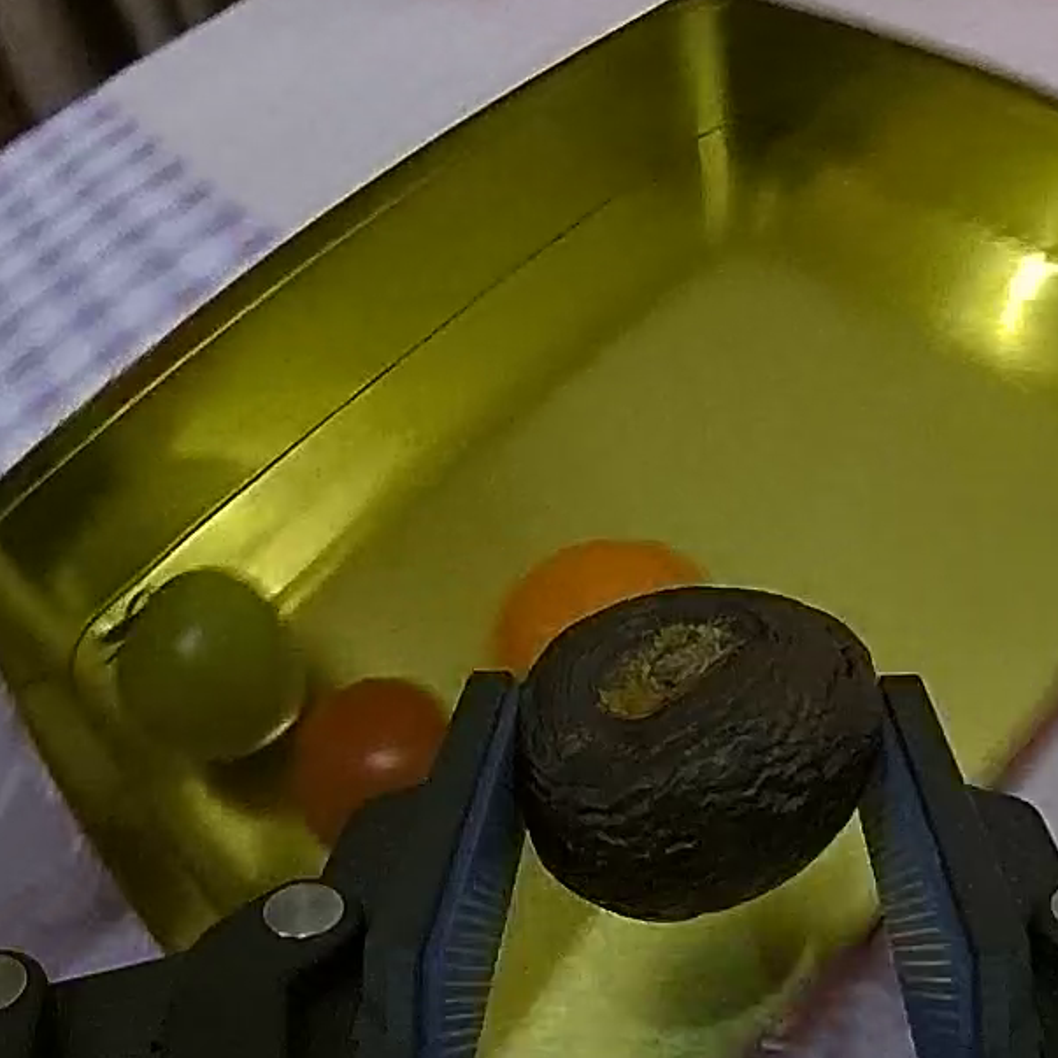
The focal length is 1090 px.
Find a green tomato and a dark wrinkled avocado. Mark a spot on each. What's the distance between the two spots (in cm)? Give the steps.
Green tomato: at (206, 662), depth ≈ 17.7 cm
Dark wrinkled avocado: at (702, 734), depth ≈ 10.1 cm
Gap in the image plane ≈ 8.8 cm
Depth gap = 17.7 − 10.1 = 7.6 cm
Distance = √(gap in the image plane² + depth gap²) = √(8.8² + 7.6²) = 11.6 cm
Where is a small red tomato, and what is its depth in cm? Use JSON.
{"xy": [371, 734], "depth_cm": 16.6}
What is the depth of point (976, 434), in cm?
22.3
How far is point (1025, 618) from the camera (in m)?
0.194
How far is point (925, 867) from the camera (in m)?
0.087
